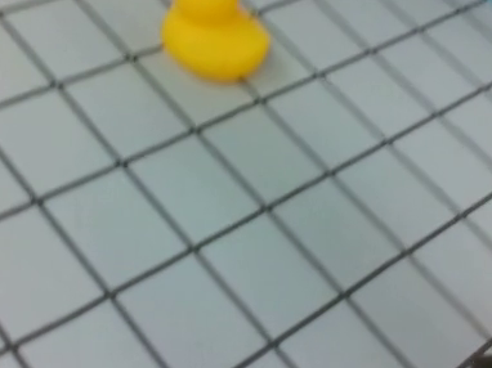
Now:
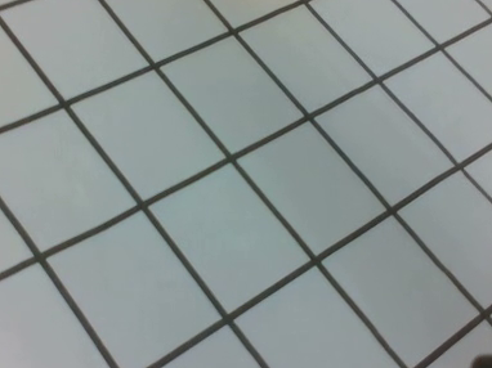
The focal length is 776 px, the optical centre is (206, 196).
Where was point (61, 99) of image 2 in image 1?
[34, 196]
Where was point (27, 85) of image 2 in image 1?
[1, 184]
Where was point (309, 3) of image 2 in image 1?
[266, 102]
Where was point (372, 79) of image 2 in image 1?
[324, 172]
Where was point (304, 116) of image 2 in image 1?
[261, 207]
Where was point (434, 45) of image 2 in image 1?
[381, 140]
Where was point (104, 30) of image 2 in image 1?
[75, 131]
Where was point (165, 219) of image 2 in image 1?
[131, 308]
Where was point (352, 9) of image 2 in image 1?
[304, 109]
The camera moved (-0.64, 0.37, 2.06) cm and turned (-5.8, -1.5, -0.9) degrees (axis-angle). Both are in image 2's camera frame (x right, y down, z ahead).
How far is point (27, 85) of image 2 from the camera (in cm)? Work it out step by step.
Match in image 1: (1, 184)
Lens distortion: small
Corrected for the turn = (1, 184) rotated by (5.8, 1.5, 0.9) degrees = (22, 102)
Parallax in y = 102 - 85 = 17 px
Pixels from centre = 102 - 196 = -94 px
Depth = (focal length * move down - pixels from centre * move ahead) / parallax = (776 * 0.37 - (-94) * 2.06) / 17 = (287.12 - (-193.64)) / 17 = 480.76 / 17 = 28.3 cm
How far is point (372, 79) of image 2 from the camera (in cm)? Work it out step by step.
Match in image 1: (324, 172)
Lens distortion: small
Corrected for the turn = (324, 172) rotated by (5.8, 1.5, 0.9) degrees = (347, 95)
Parallax in x = 347 - 372 = -25 px
Pixels from centre = 347 - 206 = 141 px
Depth = (focal length * move right - pixels from centre * move ahead) / parallax = (776 * (-0.64) - 141 * 2.06) / (-25) = (-496.64 - 290.46) / (-25) = -787.1 / (-25) = 31.5 cm
